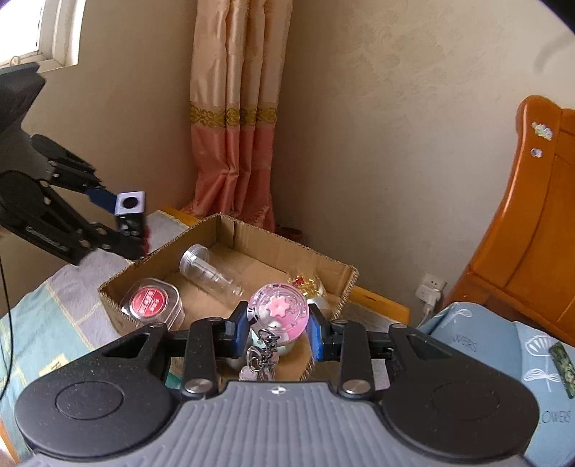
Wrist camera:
distance camera to the brown cardboard box at pixel (230,230): 45 centimetres
greater camera distance (the pink globe keychain at pixel (279,311), point (217,181)): point (217,181)
more remote of the salmon curtain at pixel (232,151) and point (443,356): the salmon curtain at pixel (232,151)
distance the salmon curtain at pixel (232,151) to point (217,181): 11 centimetres
spatial distance point (403,211) to the brown cardboard box at pixel (230,230): 62 centimetres
distance between the pink globe keychain at pixel (279,311) and point (65,206): 17 centimetres
